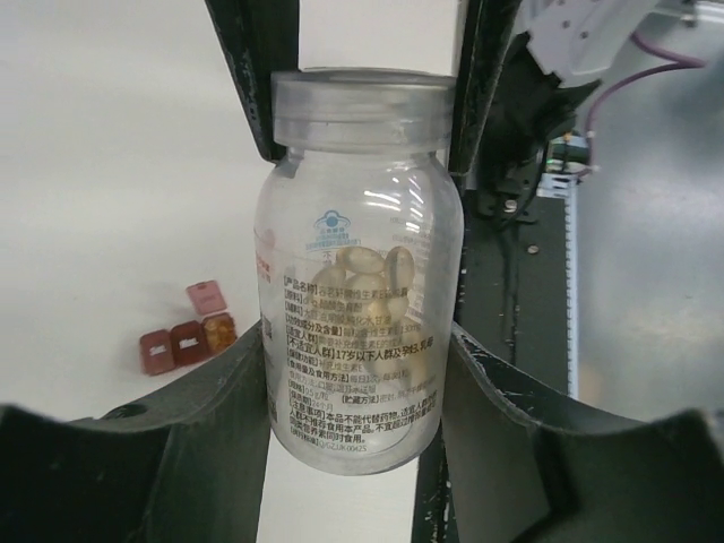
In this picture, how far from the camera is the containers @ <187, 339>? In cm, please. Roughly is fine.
About 41 cm

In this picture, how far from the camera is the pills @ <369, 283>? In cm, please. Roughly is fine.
About 9 cm

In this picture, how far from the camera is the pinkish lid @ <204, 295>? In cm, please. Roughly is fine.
About 40 cm

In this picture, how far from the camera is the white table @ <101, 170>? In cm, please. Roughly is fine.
About 47 cm

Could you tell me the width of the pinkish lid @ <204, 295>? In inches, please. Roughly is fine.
About 1 in

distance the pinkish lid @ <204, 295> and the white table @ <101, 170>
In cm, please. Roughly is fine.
About 20 cm

